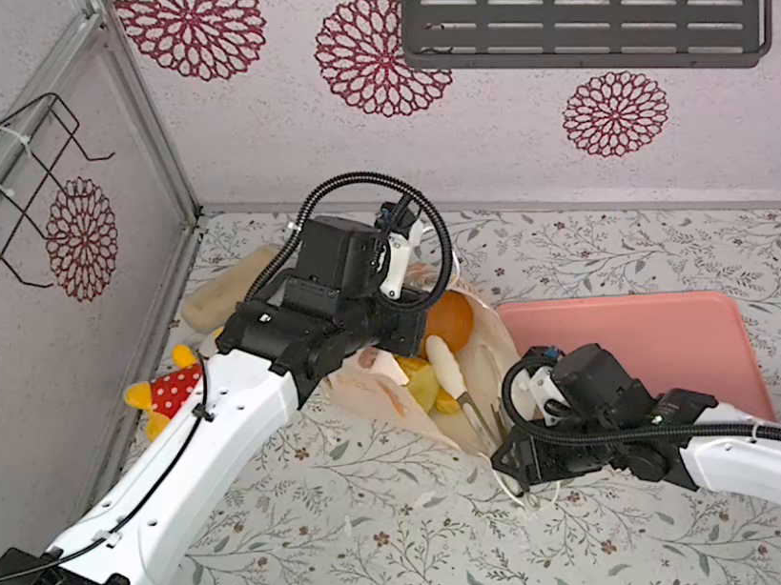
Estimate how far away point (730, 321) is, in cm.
108.7
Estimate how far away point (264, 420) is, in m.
0.523
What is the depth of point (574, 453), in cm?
73.4
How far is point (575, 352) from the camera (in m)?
0.705
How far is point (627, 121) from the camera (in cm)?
116.7
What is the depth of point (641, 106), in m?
1.138
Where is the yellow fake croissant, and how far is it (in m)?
(419, 377), 0.881 m
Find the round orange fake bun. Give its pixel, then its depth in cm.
(449, 317), 93.2 cm
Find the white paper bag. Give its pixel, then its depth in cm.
(493, 358), 95.9 cm
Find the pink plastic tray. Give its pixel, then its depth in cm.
(706, 348), 105.9 cm
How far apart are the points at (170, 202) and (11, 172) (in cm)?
45.6
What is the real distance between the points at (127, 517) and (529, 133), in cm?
88.1
